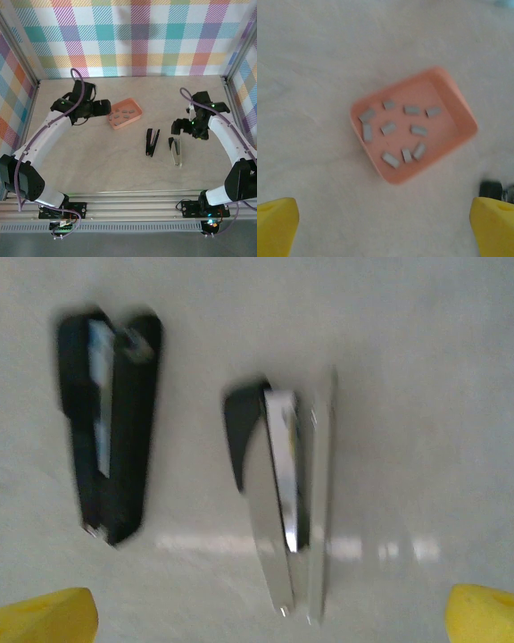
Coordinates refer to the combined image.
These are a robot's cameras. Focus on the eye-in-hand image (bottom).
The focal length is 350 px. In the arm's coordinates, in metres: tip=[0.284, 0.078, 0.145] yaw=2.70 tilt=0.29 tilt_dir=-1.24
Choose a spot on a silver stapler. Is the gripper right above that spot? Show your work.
Silver stapler: at (280, 489)
Going straight down, the gripper lands at: (309, 480)
Error right in the picture ≈ -0.017 m
Error up in the picture ≈ -0.006 m
Picture right, in the arm's axes = (cos(yaw), sin(yaw)) = (cos(2.70), sin(2.70)) = (-0.904, 0.427)
Picture up, in the arm's axes = (-sin(yaw), cos(yaw)) = (-0.427, -0.904)
Move = error right × picture right + error up × picture up = -0.017 × (-0.904, 0.427) + (-0.006) × (-0.427, -0.904) = (0.018, -0.002) m
Goal = tip + move = (0.284, 0.078) + (0.018, -0.002) = (0.302, 0.076) m
Length of the move = √(0.018² + (-0.002)²) = 0.018 m
Lined up (within 0.02 m)? 0.018 < 0.02, so yes
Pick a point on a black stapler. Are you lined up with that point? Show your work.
Black stapler: at (112, 444)
Going straight down, the gripper lands at: (309, 480)
Error right in the picture ≈ -0.126 m
Error up in the picture ≈ 0.020 m
Picture right, in the arm's axes = (cos(yaw), sin(yaw)) = (cos(2.70), sin(2.70)) = (-0.904, 0.427)
Picture up, in the arm's axes = (-sin(yaw), cos(yaw)) = (-0.427, -0.904)
Move = error right × picture right + error up × picture up = -0.126 × (-0.904, 0.427) + 0.020 × (-0.427, -0.904) = (0.105, -0.072) m
Goal = tip + move = (0.284, 0.078) + (0.105, -0.072) = (0.389, 0.006) m
Length of the move = √(0.105² + (-0.072)²) = 0.127 m
Lined up (within 0.02 m)? 0.127 ≥ 0.02, so no
